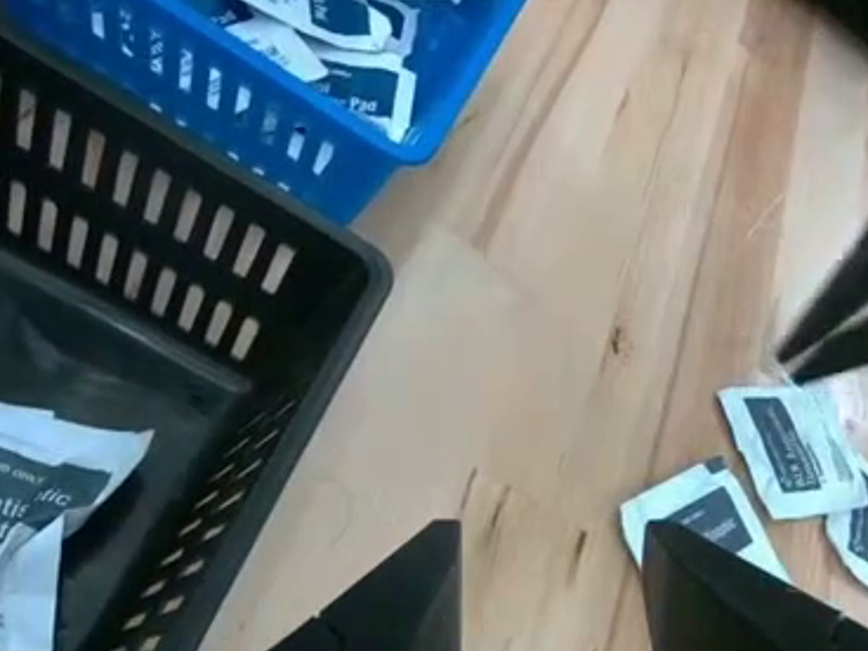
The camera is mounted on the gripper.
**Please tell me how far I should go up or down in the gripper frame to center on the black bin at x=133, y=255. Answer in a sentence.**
The TCP, moving up or down in the tool frame to center on the black bin at x=133, y=255, needs to go 1.3 inches up.

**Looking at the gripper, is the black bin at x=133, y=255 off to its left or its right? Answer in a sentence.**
For alignment with the black bin at x=133, y=255, the direction of travel is left.

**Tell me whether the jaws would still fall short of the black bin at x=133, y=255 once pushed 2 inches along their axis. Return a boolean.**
true

